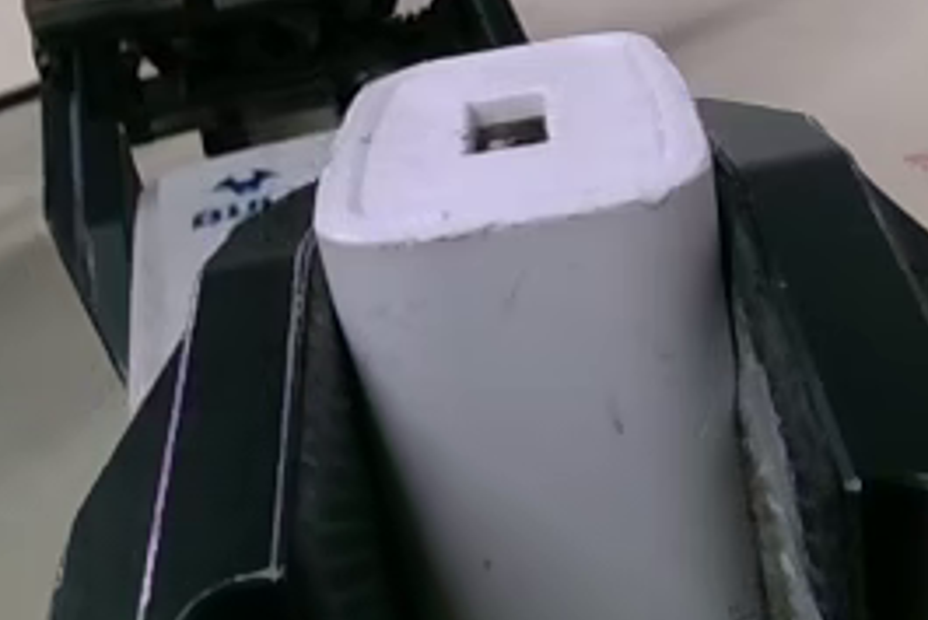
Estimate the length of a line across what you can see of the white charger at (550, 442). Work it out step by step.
Actual span ≈ 1.9 cm
Opposite edges: (395, 469), (733, 412)
Apparent span = √((733 − 395)² + (469 − 412)²) = 343 px
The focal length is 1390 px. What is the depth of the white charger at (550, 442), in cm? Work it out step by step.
Distance from the camera = focal length × actual span / apparent span = 1390 × 1.9 / 343 = 7.7 cm
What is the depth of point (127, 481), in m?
0.067
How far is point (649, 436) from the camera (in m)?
0.075
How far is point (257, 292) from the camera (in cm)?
7.8
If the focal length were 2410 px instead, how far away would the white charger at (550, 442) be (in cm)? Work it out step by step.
Distance from the camera = focal length × actual span / apparent span = 2410 × 1.9 / 343 = 13.3 cm
